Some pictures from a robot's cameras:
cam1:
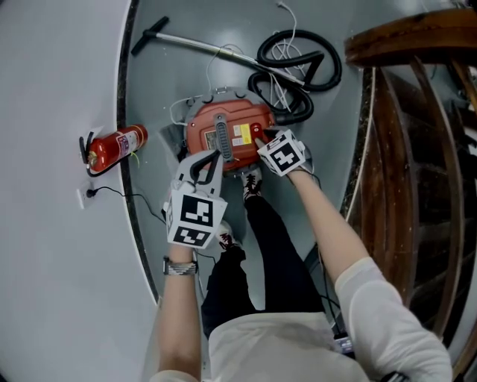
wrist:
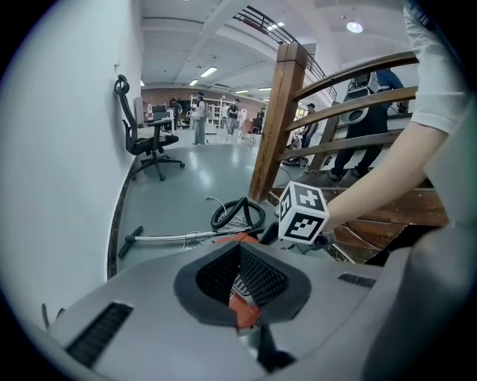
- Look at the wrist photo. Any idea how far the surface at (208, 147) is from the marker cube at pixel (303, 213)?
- 2.62 metres
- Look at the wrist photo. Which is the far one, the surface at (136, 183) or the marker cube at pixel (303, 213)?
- the surface at (136, 183)
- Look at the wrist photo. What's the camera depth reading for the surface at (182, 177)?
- 1.30 metres
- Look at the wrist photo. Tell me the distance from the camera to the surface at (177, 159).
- 1.69 metres
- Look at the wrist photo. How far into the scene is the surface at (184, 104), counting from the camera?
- 4.60 metres
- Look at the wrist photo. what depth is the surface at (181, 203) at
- 0.95 metres
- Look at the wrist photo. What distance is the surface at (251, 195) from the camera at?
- 1.13 metres
